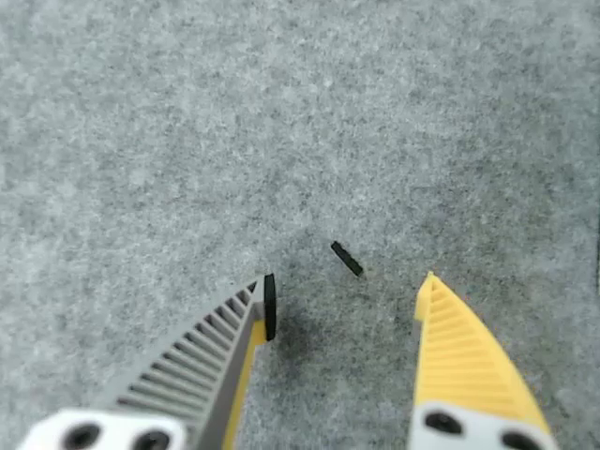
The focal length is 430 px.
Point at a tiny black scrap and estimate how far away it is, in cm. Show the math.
Pixel: (346, 260)
Endpoints: (332, 243), (361, 274)
Apparent span = sqrt((361 - 332)^2 + (274 - 243)^2) = 42 px
True span: about 1.3 cm
Distance from the camera = focal length * true span / apparent span = 430 * 1.3 / 42 = 13.3 cm
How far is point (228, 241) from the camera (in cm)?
13.4
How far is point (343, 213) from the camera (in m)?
0.136
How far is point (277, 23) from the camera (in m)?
0.141
